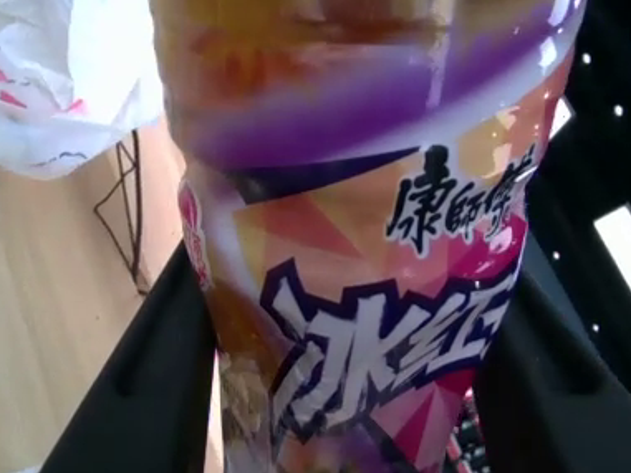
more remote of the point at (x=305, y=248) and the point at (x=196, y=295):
the point at (x=196, y=295)
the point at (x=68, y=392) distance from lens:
30.7 centimetres
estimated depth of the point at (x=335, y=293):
7.7 centimetres
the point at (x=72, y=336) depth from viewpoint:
34.3 centimetres
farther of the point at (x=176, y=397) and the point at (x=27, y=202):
the point at (x=27, y=202)
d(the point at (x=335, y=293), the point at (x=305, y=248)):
0.8 centimetres
